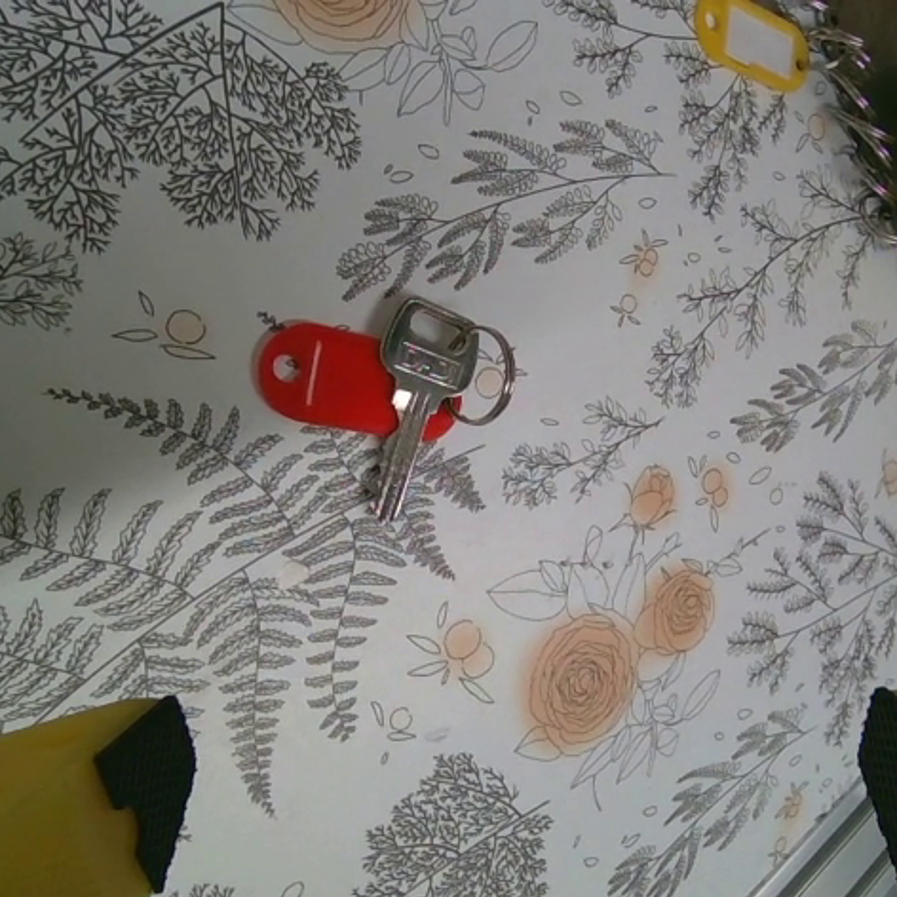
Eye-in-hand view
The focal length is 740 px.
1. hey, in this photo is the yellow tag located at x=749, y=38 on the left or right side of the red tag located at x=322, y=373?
right
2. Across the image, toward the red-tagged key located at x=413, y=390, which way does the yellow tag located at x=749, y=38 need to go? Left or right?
left
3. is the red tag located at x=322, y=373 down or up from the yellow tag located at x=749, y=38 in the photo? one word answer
down
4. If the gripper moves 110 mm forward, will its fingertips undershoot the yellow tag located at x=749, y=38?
yes
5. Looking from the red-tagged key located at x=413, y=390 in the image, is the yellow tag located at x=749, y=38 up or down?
up
